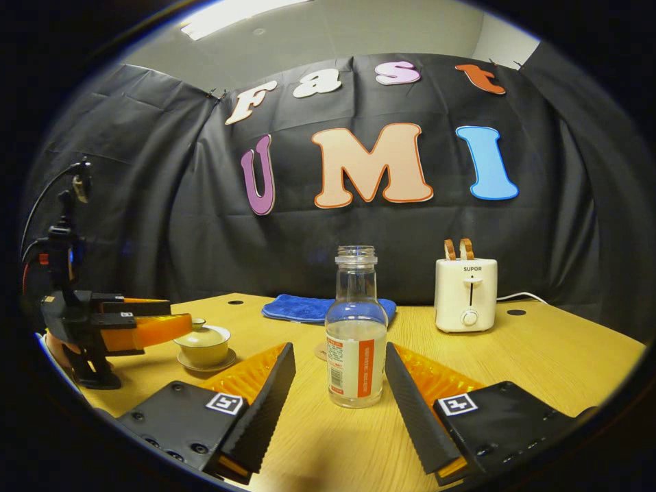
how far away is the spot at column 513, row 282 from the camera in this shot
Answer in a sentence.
The camera depth at the spot at column 513, row 282 is 18.0 inches.
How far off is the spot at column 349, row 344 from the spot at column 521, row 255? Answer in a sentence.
The vector from the spot at column 521, row 255 to the spot at column 349, row 344 has a length of 23.7 inches.
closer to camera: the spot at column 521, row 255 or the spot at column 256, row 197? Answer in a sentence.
When the spot at column 521, row 255 and the spot at column 256, row 197 are compared by distance to the camera, the closer is the spot at column 521, row 255.
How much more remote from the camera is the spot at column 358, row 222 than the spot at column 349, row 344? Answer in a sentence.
Taking the spot at column 349, row 344 as the reference, the spot at column 358, row 222 is farther away by 18.7 inches.
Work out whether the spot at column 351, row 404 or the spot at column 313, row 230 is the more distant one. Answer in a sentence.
Between the spot at column 351, row 404 and the spot at column 313, row 230, the object deeper in the scene is the spot at column 313, row 230.
